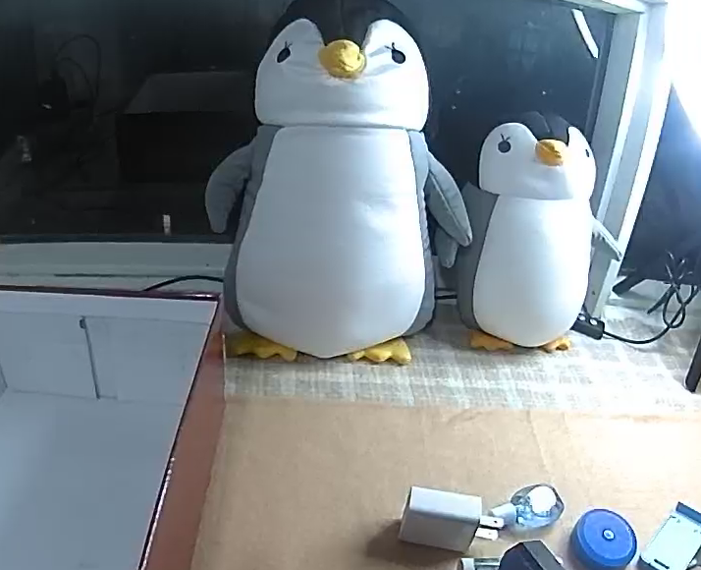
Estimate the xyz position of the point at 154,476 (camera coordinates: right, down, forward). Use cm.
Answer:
(-13.2, 12.9, 38.0)

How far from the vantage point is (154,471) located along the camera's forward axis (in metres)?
0.38

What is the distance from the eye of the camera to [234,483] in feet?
1.28

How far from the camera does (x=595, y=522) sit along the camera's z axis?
37.8 centimetres

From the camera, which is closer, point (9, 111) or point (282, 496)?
point (282, 496)

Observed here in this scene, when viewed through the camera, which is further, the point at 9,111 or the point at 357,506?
the point at 9,111

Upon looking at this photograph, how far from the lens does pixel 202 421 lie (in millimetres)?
353

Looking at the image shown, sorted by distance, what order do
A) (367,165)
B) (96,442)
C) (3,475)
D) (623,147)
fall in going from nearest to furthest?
(3,475) → (96,442) → (367,165) → (623,147)

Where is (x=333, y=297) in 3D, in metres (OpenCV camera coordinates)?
(-0.014, 0.010, 0.478)

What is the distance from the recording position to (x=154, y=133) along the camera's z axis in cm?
55.5

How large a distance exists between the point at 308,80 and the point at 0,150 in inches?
13.75

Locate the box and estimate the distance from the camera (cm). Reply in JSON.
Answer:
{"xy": [21, 484], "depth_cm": 35.5}

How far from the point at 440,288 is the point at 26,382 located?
40.3cm

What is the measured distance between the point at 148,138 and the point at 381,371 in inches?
12.36

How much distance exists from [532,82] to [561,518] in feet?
1.30

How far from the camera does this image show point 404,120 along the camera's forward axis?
452mm

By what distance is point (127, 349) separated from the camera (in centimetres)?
41.3

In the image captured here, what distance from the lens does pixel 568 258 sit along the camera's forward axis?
516mm
